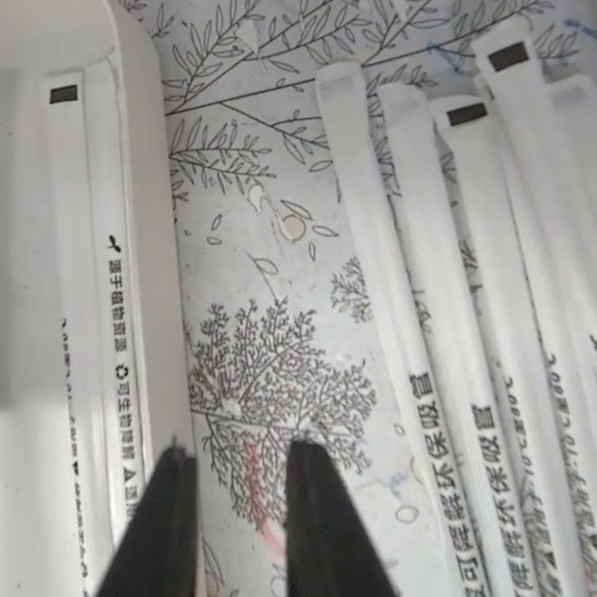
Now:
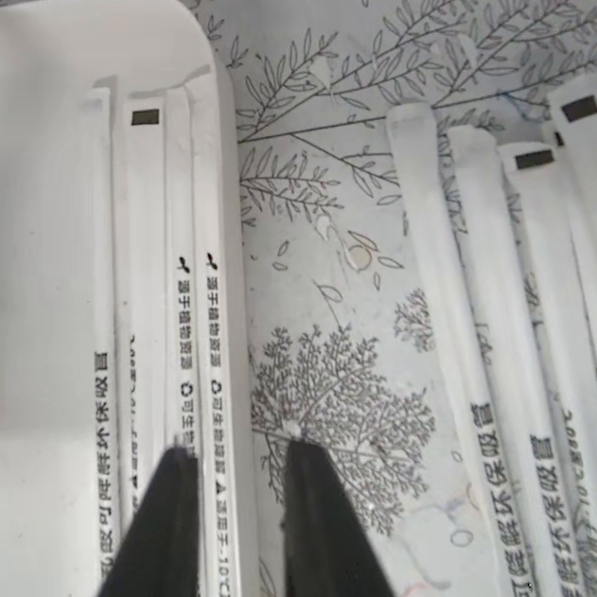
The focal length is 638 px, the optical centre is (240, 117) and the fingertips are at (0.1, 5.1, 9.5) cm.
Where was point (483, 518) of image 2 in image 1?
[427, 492]
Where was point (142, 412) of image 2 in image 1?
[78, 396]
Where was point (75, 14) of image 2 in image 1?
out of view
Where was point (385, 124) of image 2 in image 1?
[314, 86]
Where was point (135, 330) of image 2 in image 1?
[67, 314]
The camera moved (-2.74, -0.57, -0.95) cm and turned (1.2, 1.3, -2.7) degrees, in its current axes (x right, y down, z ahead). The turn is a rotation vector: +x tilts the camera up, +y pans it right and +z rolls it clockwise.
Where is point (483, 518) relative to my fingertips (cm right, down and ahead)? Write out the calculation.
In image 1: (427, 492)
Lens distortion: small
Corrected for the turn = (427, 492) rotated by (-1.2, -1.3, 2.7) degrees = (395, 516)
Parallax in x = 395 - 483 = -88 px
Pixels from centre = 395 - 240 = 155 px
Depth = (focal length × move right - pixels from centre × move ahead) / parallax = (638 × (-2.74) - 155 × (-0.95)) / (-88) = (-1748.12 - (-147.25)) / (-88) = -1600.87 / (-88) = 18.2 cm
Right of the camera ≈ 7.0 cm
Down from the camera ≈ 10.7 cm
From the fingertips = (right, down, depth) - fingertips = (7.0, 10.7, 18.2) - (0.1, 5.1, 9.5) = (6.9, 5.6, 8.7) cm
Between the fingers? no
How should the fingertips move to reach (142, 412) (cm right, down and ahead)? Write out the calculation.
In image 1: (78, 396)
Lens distortion: small
Corrected for the turn = (78, 396) rotated by (-1.2, -1.3, 2.7) degrees = (47, 405)
Parallax in x = 47 - 142 = -95 px
Pixels from centre = 47 - 240 = -193 px
Depth = (focal length × move right - pixels from centre × move ahead) / parallax = (638 × (-2.74) - (-193) × (-0.95)) / (-95) = (-1748.12 - 183.35) / (-95) = -1931.47 / (-95) = 20.3 cm
Right of the camera ≈ -3.1 cm
Down from the camera ≈ 8.8 cm
From the fingertips = (right, down, depth) - fingertips = (-3.1, 8.8, 20.3) - (0.1, 5.1, 9.5) = (-3.2, 3.7, 10.8) cm
Between the fingers? no
